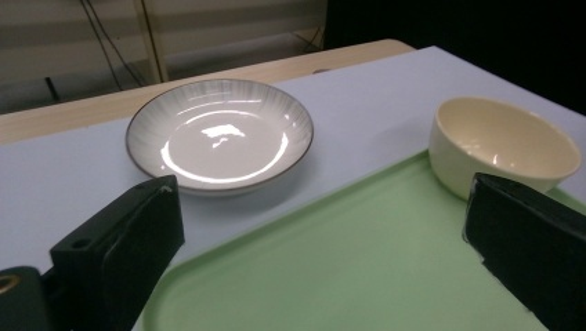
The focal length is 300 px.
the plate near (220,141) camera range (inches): 12.5
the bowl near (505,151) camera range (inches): 12.0
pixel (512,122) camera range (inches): 11.9
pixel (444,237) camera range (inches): 10.0
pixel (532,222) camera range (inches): 2.7
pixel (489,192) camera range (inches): 3.1
